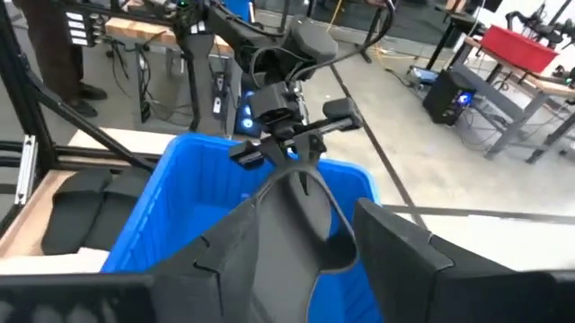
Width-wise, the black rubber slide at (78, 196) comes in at 0.094 meters.
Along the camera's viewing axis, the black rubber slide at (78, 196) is 0.638 meters out.
